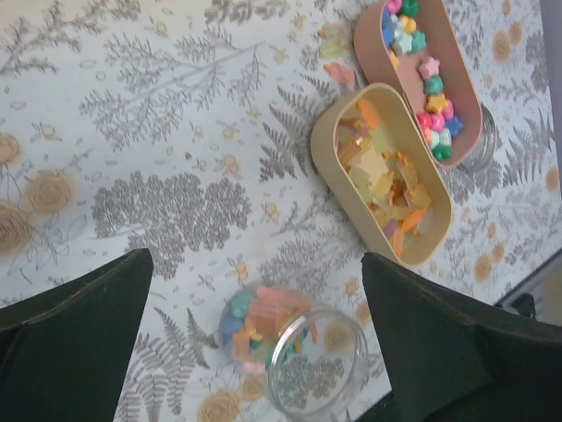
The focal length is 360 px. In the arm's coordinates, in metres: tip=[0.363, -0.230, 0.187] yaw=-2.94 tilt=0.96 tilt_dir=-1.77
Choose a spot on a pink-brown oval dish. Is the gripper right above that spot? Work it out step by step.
Pink-brown oval dish: pixel (368, 31)
Going straight down, the gripper lands at: (159, 232)
Error right in the picture ≈ 0.185 m
Error up in the picture ≈ 0.188 m
Picture right, in the arm's axes = (cos(yaw), sin(yaw)) = (cos(-2.94), sin(-2.94)) = (-0.980, -0.200)
Picture up, in the arm's axes = (-sin(yaw), cos(yaw)) = (0.200, -0.980)
Move = error right × picture right + error up × picture up = 0.185 × (-0.980, -0.200) + 0.188 × (0.200, -0.980) = (-0.144, -0.221) m
New position = tip + move = (0.363, -0.230) + (-0.144, -0.221) = (0.219, -0.451) m
Length of the move = √((-0.144)² + (-0.221)²) = 0.264 m
Lined up (within 0.02 m)? 0.264 ≥ 0.02, so no
